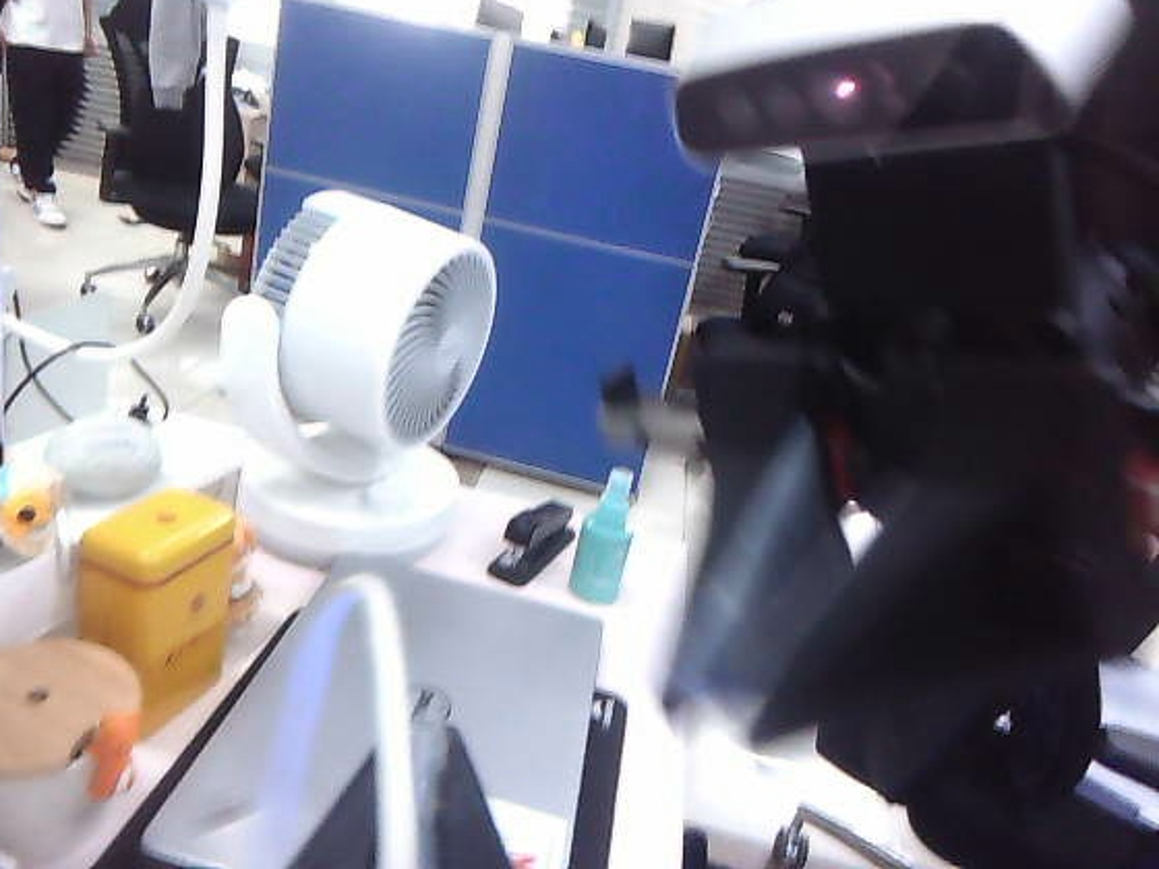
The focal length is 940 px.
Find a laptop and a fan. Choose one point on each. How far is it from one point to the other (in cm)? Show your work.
Laptop: at (503, 661), depth ≈ 69.7 cm
Fan: at (357, 340), depth ≈ 73.8 cm
Offset in the image plane ≈ 26.6 cm
Depth offset = 73.8 - 69.7 = 4.1 cm
Distance = sqrt(offset in the image plane^2 + depth offset^2) = sqrt(26.6^2 + 4.1^2) = 26.9 cm
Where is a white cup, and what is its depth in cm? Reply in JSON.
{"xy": [25, 816], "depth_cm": 47.8}
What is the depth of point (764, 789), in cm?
171.9
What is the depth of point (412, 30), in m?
2.62
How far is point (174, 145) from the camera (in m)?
3.57
